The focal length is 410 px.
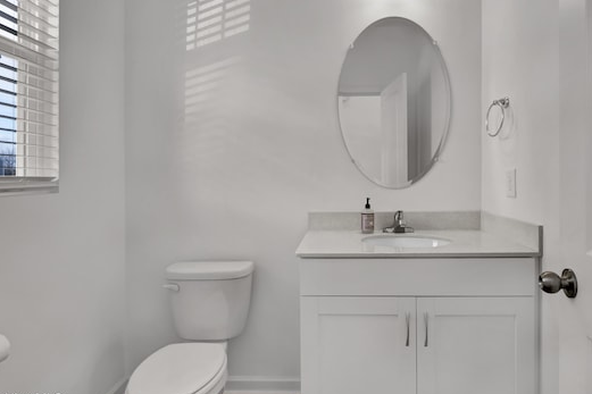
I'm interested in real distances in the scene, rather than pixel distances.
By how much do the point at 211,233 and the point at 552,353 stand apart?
1610 mm

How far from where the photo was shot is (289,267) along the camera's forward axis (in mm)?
2194

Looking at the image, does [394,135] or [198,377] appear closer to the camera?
[198,377]

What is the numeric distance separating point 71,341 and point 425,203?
1745 mm

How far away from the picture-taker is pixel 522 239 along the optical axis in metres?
1.58

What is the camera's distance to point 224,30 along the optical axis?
217 centimetres

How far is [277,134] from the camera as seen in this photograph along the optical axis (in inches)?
85.4

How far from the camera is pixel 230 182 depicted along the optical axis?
7.22ft

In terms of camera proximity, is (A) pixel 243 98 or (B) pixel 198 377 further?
(A) pixel 243 98

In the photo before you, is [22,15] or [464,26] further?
[464,26]

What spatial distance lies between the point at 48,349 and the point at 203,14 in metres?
1.70

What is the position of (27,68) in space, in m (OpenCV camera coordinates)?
(-1.01, -0.49, 1.61)

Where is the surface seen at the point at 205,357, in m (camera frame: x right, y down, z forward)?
(-0.37, 0.65, 1.75)

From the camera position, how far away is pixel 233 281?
203cm

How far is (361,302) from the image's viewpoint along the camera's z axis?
5.14 ft

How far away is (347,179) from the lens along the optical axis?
2151 mm

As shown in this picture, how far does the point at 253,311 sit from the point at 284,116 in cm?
104

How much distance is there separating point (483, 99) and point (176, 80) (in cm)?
160

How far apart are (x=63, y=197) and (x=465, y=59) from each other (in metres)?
1.99

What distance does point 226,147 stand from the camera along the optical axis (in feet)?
7.19

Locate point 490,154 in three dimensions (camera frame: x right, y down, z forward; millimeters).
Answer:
(946, -205, 1943)
